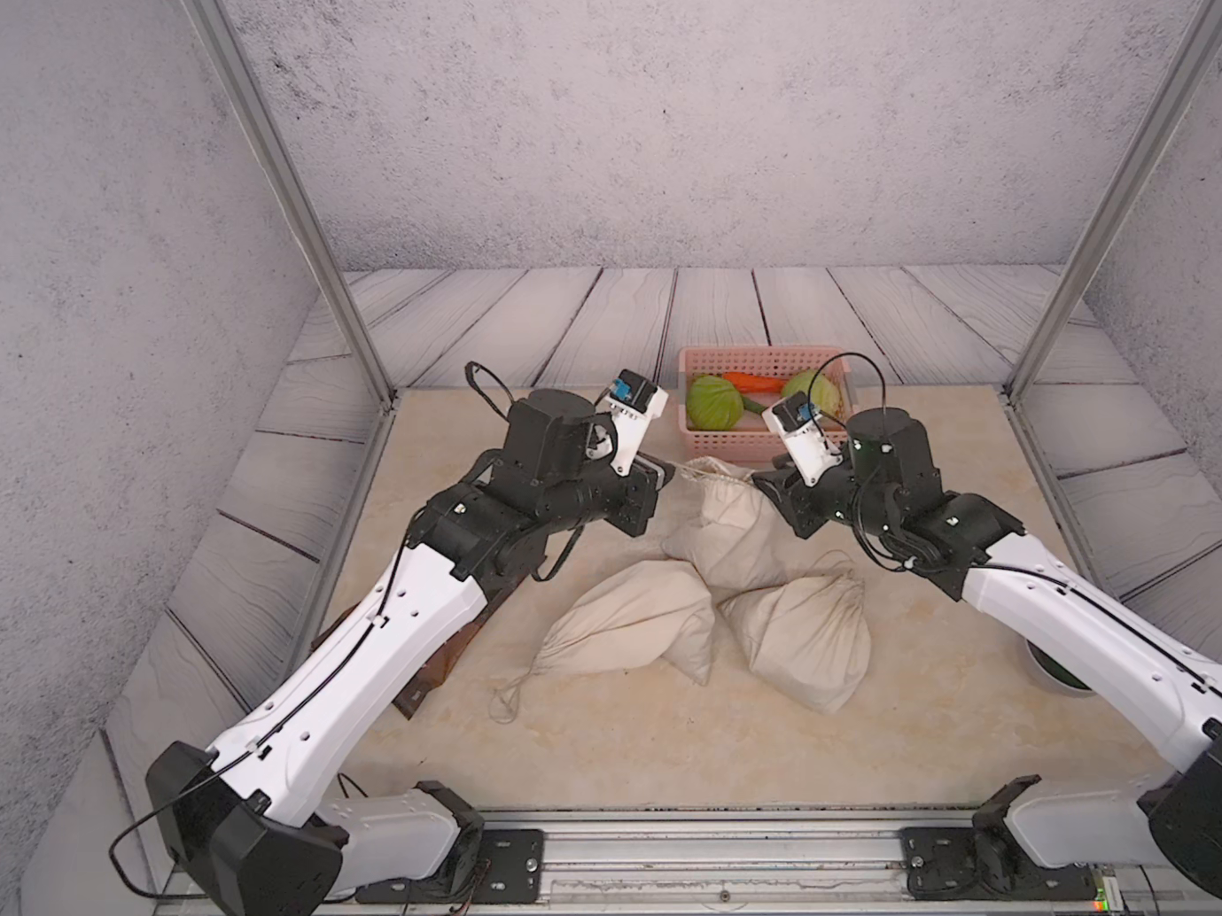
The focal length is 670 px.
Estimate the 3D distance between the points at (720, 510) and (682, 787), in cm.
33.8
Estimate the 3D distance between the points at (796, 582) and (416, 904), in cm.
55.9
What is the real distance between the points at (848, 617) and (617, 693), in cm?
31.5
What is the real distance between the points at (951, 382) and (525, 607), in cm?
87.8
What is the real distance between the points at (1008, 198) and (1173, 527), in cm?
51.4
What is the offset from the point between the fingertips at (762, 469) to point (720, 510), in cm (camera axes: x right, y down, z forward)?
-5.0, 4.7, -0.8
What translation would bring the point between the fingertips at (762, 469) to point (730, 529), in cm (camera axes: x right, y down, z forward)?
-3.6, 7.2, 1.2
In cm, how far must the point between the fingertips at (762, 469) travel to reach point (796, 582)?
17.7
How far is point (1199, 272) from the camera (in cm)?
85.2
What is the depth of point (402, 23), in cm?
81.9
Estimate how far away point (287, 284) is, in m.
0.985
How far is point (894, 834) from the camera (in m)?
0.781
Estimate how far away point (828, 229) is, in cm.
102.8
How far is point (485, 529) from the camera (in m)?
0.492
